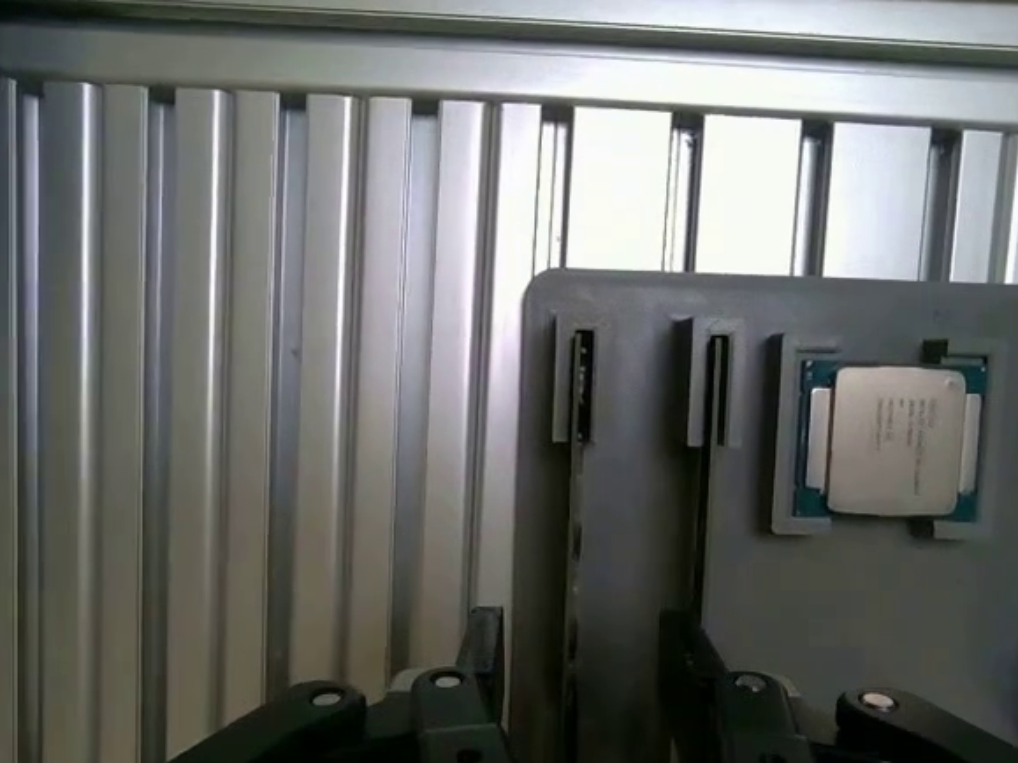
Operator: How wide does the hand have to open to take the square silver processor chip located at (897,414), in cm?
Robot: 3.7 cm
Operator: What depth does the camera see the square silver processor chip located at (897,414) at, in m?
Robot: 0.193 m
